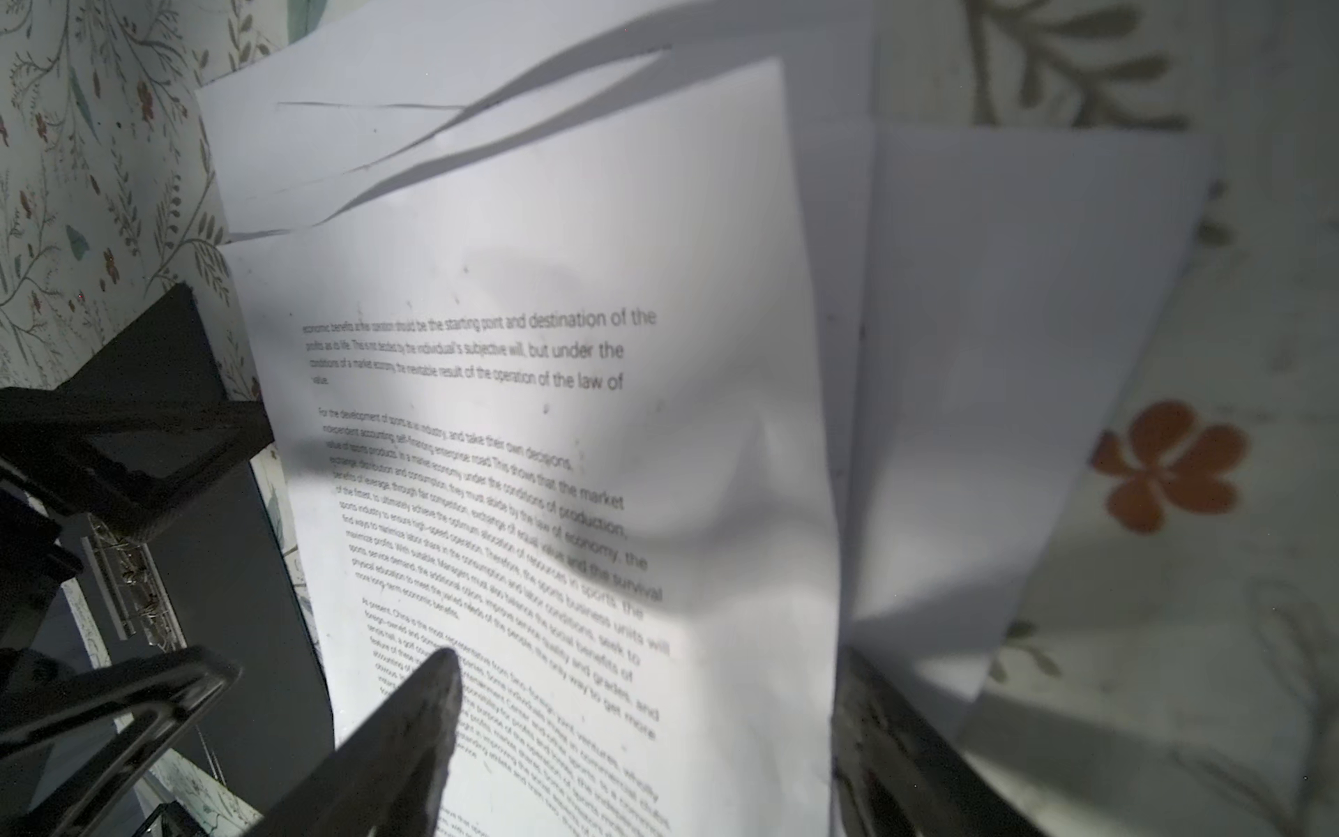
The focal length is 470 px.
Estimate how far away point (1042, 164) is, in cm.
6.4
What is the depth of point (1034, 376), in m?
0.069
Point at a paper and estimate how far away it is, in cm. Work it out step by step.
Position in the image: (1029, 231)
Endpoints: (1004, 630), (1046, 131)
Span in pixels = sqrt((1046 - 1004)^2 + (630 - 131)^2) = 501 px
Actual span: about 7.1 cm
Depth = focal length * actual span / span in pixels = 470 * 7.1 / 501 = 6.7 cm
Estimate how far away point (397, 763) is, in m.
0.069
